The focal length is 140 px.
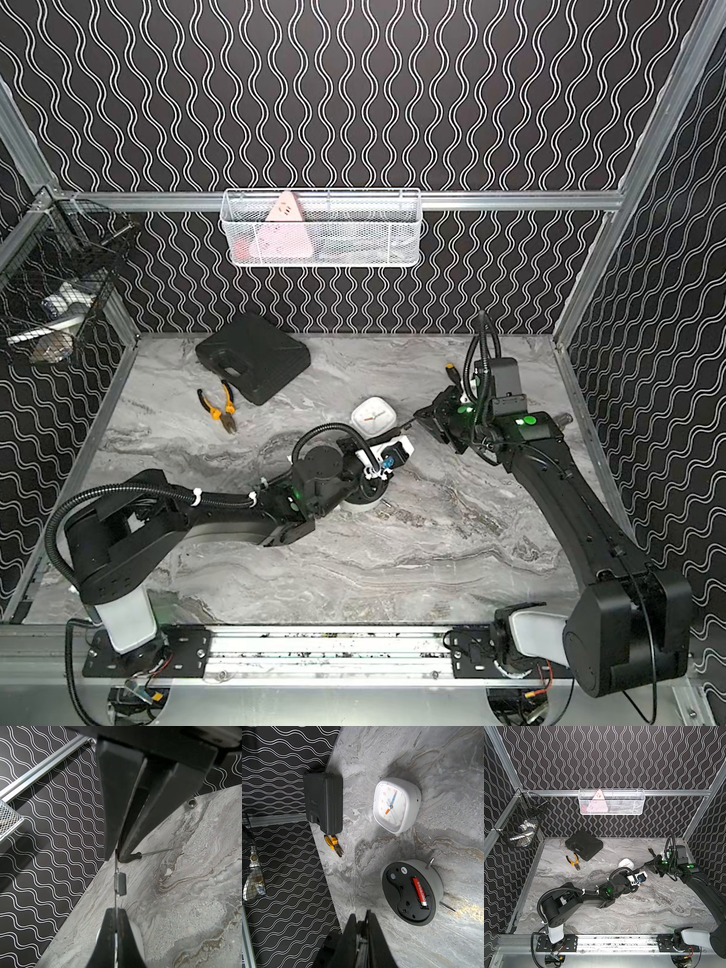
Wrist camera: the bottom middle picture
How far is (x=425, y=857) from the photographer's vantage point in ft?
0.90

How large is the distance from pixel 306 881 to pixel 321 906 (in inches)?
6.37

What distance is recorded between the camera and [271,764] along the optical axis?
48.9cm

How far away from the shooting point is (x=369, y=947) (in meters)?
0.07

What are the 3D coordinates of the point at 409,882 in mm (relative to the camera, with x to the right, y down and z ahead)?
(87, 63, 256)

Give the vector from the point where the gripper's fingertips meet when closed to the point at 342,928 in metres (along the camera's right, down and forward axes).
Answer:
(-0.110, 0.359, 0.637)

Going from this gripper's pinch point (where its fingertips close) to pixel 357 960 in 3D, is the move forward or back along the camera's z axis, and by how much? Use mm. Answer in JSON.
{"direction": "back", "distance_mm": 24}

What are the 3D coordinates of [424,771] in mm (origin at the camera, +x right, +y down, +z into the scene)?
(111, -127, 242)

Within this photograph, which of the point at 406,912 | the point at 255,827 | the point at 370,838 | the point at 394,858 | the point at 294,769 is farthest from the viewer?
the point at 255,827

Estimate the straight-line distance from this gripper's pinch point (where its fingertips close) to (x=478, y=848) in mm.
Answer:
209

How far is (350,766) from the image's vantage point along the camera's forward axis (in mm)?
404

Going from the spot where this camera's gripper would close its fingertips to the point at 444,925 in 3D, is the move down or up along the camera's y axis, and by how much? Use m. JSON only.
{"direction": "down", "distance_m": 0.096}

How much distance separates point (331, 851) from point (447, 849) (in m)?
0.52

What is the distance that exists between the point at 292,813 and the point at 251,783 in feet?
1.01

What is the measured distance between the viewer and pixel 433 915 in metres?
0.23

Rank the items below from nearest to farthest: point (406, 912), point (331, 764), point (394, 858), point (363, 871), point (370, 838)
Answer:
point (406, 912), point (394, 858), point (370, 838), point (363, 871), point (331, 764)

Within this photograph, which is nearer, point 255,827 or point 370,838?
point 370,838

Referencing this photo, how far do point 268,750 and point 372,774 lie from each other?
0.37 meters

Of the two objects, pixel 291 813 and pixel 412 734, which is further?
pixel 291 813

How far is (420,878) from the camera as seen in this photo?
0.762 feet

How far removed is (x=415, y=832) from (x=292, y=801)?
693 millimetres

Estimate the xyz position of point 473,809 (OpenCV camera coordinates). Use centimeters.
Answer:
(16.3, -5.2, 19.9)

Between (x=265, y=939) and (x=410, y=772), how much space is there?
0.86 m

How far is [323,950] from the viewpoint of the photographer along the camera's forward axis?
0.16 m

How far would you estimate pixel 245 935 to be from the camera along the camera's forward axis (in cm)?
58.5

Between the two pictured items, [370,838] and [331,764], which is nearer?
[370,838]

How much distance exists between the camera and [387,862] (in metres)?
0.36
